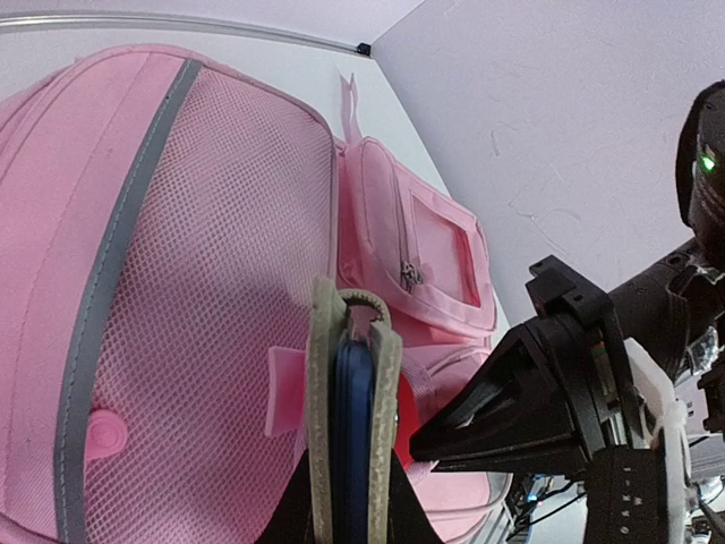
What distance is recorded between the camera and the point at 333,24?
578 millimetres

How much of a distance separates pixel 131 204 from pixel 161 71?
77 mm

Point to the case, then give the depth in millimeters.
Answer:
(322,432), 62 millimeters

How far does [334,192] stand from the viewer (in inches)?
7.60

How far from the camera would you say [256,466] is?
4.70 inches

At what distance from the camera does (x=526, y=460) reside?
13.8 centimetres

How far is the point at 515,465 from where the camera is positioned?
5.59 inches

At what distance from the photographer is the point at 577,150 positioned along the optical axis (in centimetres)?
53.9

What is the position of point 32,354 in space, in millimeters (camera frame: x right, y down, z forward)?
(-94, 26, 83)

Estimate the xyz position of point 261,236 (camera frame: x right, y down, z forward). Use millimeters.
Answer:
(-37, -11, 151)

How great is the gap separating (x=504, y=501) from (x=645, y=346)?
46.9 cm

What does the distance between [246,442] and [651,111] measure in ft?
2.190

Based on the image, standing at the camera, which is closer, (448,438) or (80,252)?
(80,252)

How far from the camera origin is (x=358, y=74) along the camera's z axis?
0.610 meters

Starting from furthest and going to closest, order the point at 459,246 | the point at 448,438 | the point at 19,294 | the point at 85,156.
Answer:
the point at 459,246
the point at 448,438
the point at 85,156
the point at 19,294

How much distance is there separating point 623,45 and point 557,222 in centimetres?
32.4

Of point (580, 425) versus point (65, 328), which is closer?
point (65, 328)

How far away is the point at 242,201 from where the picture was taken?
0.494ft
